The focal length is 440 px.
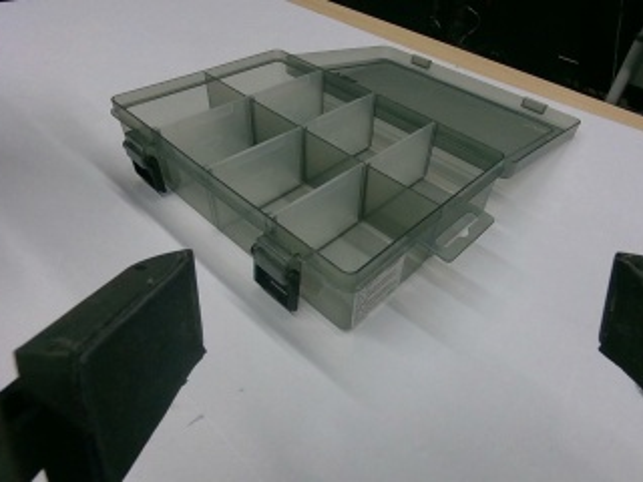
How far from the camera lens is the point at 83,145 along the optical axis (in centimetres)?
30.6

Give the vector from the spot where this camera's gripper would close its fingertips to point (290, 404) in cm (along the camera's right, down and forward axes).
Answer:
(-3.2, 5.9, 6.4)

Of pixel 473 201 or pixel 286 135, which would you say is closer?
pixel 473 201

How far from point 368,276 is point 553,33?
195.7 centimetres

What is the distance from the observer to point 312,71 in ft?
1.034

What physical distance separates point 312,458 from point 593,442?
110 mm

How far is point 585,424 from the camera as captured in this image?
0.547 feet

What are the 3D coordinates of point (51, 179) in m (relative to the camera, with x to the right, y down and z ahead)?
(-0.161, -0.037, 0.278)

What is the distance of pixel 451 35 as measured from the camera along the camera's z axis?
1719mm

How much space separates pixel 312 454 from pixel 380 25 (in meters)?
0.540

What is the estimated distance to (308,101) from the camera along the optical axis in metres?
0.311

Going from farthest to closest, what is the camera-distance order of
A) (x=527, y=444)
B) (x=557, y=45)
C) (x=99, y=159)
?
(x=557, y=45) > (x=99, y=159) > (x=527, y=444)

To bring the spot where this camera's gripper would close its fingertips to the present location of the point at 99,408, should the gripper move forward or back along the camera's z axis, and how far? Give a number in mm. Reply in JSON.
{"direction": "back", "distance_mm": 47}

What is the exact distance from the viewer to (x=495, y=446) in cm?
16.1

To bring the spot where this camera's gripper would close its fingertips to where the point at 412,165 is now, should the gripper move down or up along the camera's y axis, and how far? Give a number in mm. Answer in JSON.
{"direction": "up", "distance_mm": 52}

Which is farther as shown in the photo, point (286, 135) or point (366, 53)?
point (366, 53)

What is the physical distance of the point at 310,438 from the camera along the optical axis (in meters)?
0.165

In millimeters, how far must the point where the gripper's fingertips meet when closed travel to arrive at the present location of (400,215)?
117

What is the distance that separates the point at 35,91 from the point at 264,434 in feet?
1.102

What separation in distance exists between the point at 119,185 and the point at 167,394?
222mm

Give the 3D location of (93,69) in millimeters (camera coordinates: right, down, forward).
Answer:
(-193, -147, 391)

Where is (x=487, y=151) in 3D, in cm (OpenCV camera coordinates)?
(9.4, -5.1, 24.0)

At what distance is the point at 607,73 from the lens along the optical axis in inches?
62.51

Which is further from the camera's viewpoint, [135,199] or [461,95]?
[461,95]

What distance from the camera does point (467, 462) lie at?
0.158 m

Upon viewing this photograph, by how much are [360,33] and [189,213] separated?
0.330 meters

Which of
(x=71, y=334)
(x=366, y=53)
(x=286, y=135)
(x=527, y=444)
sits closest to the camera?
(x=71, y=334)
